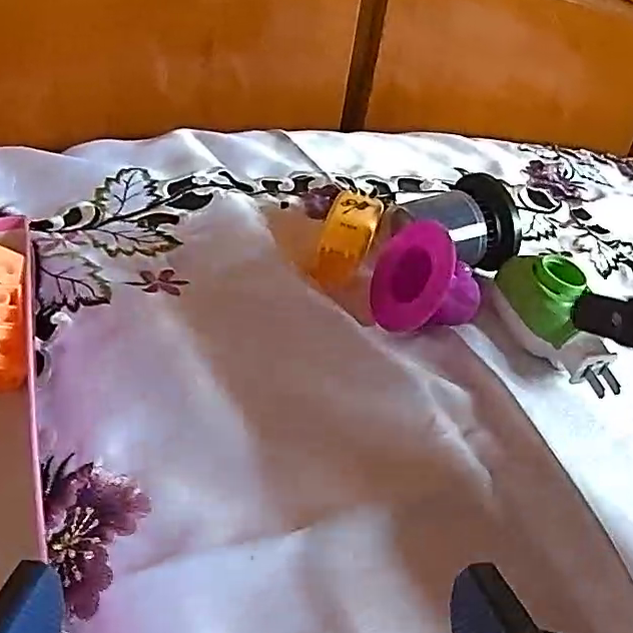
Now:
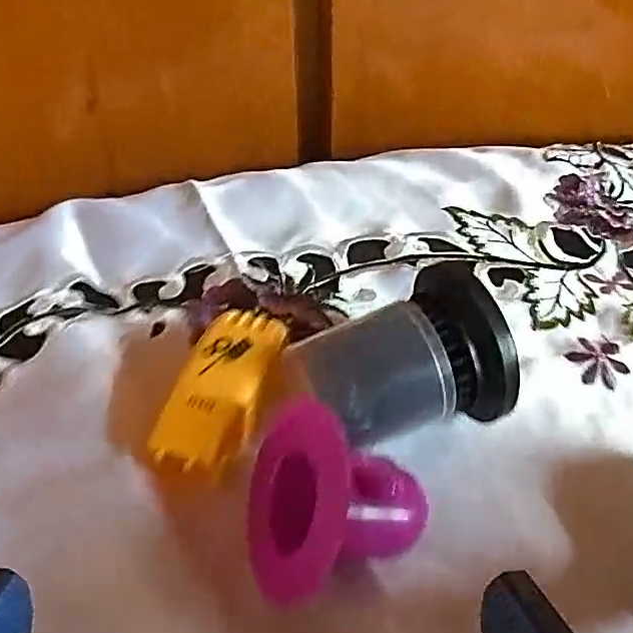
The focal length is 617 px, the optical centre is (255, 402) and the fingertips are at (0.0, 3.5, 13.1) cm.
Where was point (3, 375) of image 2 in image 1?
[180, 216]
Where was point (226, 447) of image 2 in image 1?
[361, 255]
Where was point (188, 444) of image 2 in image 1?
[344, 245]
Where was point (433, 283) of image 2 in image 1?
[472, 187]
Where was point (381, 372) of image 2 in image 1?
[449, 224]
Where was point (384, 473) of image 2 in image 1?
[458, 267]
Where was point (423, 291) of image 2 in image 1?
[466, 191]
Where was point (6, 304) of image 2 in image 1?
[170, 178]
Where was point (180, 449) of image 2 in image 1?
[339, 247]
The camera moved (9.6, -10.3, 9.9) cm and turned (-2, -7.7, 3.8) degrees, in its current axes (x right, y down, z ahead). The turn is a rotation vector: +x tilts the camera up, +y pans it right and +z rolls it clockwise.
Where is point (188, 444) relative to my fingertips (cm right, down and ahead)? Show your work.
In image 1: (344, 245)
Lens distortion: small
Corrected for the turn = (344, 245) rotated by (2, 7.7, -3.8) degrees = (420, 208)
Parallax in y = 208 − 444 = -236 px
Pixels from centre = 208 − 402 = -194 px
Depth = (focal length × move down − pixels from centre × move ahead) / parallax = (617 × (-10.3) − (-194) × 9.9) / (-236) = (-6355.1 − (-1920.6)) / (-236) = -4434.5 / (-236) = 18.8 cm
Right of the camera = (x − centre x) × depth / focal length = (188 − 255) × 18.8 / 617 = -2.0 cm
Down from the camera = (y − centre y) × depth / focal length = (444 − 402) × 18.8 / 617 = 1.3 cm
Offset = (right, down, depth) − fingertips = (-2.0, 1.3, 18.8) − (0.0, 3.5, 13.1) = (-2.0, -2.2, 5.7) cm
Between the fingers? no
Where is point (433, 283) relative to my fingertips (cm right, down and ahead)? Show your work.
In image 1: (472, 187)
Lens distortion: too large to triangulate
Depth by eye ≈ 19.2 cm
Right of the camera ≈ 5.8 cm
Down from the camera ≈ -3.8 cm
Offset = (right, down, depth) − fingertips = (5.8, -3.8, 19.2) − (0.0, 3.5, 13.1) = (5.8, -7.3, 6.1) cm
Between the fingers? no
